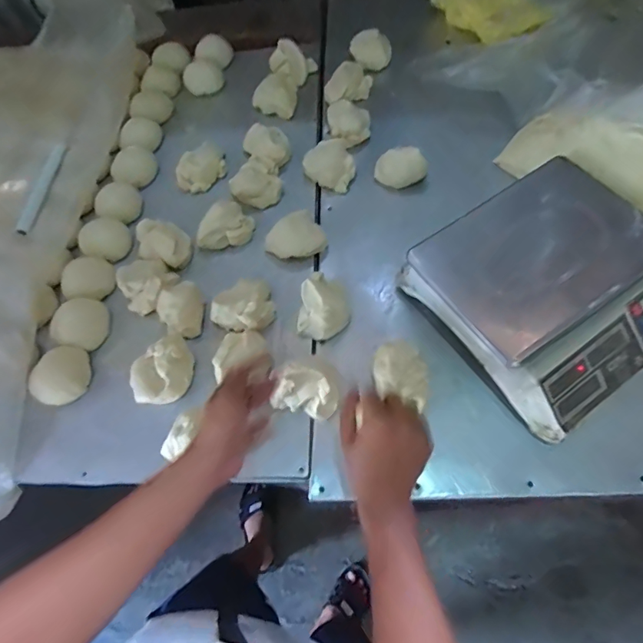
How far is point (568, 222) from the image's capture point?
673 millimetres

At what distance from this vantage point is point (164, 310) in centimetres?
72.9

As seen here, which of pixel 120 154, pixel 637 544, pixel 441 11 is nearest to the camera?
pixel 120 154

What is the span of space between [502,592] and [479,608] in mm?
73

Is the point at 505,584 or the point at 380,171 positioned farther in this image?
the point at 505,584

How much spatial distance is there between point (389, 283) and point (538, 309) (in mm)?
230

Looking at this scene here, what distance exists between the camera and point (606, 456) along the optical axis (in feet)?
1.996

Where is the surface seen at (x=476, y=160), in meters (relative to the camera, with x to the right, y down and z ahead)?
(0.305, -0.315, 0.855)

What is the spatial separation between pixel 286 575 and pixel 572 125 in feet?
4.232

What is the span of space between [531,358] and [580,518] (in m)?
0.907

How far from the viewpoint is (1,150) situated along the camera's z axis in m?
0.913

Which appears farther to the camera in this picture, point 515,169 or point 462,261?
point 515,169

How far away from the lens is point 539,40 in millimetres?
746

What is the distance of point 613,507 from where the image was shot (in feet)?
3.879

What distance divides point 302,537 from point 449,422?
865 mm

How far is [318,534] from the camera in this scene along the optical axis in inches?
52.00

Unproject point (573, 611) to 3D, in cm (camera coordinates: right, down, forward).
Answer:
(66.3, 76.2, 116.5)

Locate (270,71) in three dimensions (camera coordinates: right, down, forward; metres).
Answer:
(-0.114, -0.565, 0.990)

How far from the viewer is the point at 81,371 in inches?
29.03

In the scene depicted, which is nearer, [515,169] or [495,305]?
[495,305]

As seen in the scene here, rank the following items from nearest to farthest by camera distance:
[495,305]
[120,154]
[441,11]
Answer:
[495,305], [120,154], [441,11]

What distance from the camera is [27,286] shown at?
2.741 feet

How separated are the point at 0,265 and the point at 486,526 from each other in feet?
4.399
